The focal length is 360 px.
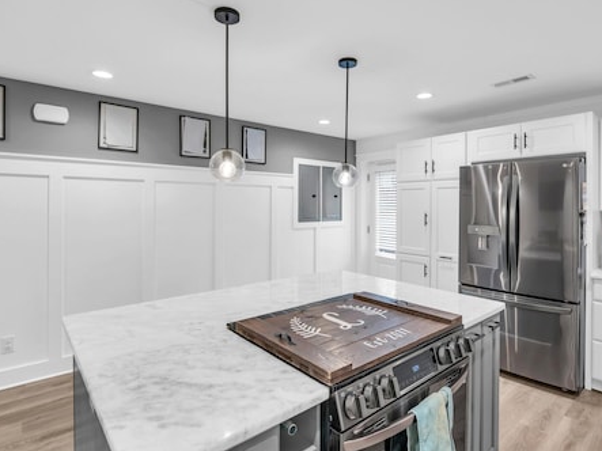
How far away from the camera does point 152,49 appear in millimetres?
2362

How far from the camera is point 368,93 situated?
3.12 metres

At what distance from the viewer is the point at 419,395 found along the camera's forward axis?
1.42m

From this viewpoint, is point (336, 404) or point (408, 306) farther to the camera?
point (408, 306)

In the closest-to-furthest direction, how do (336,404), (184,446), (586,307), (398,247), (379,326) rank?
(184,446), (336,404), (379,326), (586,307), (398,247)

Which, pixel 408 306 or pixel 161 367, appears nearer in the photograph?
pixel 161 367

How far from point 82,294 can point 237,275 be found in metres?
1.52

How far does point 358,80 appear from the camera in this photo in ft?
9.24

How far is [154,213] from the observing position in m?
3.76

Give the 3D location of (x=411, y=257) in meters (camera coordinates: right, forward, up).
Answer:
(1.25, 4.00, -0.35)

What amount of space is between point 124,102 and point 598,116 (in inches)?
170

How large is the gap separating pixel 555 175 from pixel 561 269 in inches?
28.9

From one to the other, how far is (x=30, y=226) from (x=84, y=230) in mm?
375

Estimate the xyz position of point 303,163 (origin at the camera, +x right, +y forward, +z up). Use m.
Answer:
(0.06, 4.84, 0.83)

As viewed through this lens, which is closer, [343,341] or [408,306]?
[343,341]

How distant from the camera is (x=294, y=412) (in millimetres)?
1059

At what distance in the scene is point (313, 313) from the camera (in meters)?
1.85

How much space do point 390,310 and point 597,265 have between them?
2253 millimetres

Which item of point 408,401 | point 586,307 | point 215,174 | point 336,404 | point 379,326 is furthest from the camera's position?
point 586,307

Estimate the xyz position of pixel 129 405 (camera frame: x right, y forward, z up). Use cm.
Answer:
(-47, 109, -50)

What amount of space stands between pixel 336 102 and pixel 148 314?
8.18 feet

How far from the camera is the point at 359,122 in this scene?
4237mm

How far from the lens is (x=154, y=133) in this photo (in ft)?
12.2
